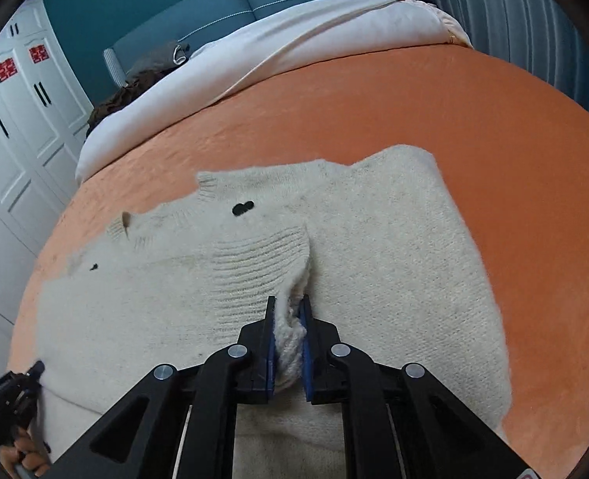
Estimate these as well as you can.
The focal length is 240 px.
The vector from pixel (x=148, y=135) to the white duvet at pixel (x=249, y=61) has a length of 36.6 cm.
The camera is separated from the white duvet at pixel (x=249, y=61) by 53.5 cm.
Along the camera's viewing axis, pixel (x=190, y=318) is 14.0 cm out.
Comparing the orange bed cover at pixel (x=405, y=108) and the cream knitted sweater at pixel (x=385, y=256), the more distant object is the orange bed cover.
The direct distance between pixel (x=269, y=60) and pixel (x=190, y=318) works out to 69.1 cm.
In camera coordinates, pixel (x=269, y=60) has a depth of 54.5 cm.
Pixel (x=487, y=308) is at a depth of 8.5 cm.
